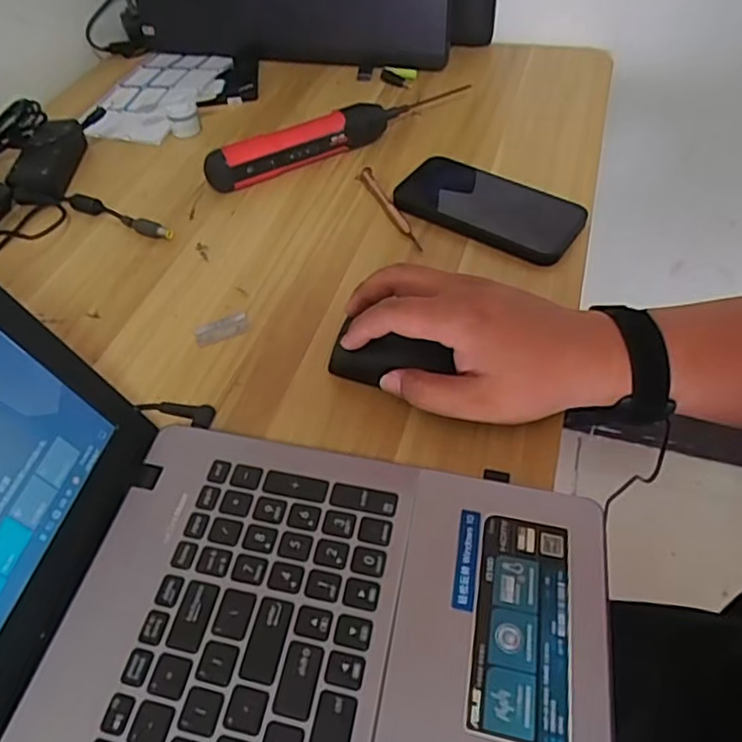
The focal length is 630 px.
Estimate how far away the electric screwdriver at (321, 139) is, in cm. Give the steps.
Edges: (205, 174), (471, 85)
Real span across the line of sight ~ 26.3 cm
Span in pixels = sqrt((471 - 205)**2 + (174 - 85)**2) = 280 px
Depth = focal length * real span / span in pixels = 630 * 26.3 / 280 = 59.2 cm
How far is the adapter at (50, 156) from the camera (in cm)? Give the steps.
Edges: (71, 119), (27, 204)
Real span across the line of sight ~ 9.2 cm
Span in pixels = sqrt((71 - 27)**2 + (204 - 119)**2) = 96 px
Depth = focal length * real span / span in pixels = 630 * 9.2 / 96 = 60.4 cm
